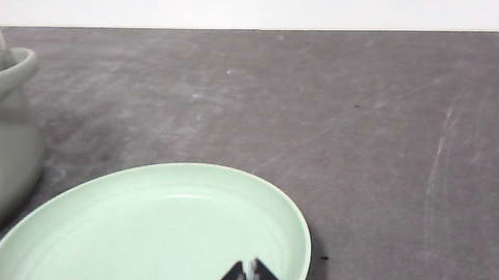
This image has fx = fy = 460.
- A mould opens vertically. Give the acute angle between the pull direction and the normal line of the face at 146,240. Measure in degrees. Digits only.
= 2
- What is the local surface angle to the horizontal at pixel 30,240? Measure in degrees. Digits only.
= 50
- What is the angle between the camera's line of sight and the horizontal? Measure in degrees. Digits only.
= 28
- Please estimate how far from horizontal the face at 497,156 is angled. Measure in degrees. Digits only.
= 0
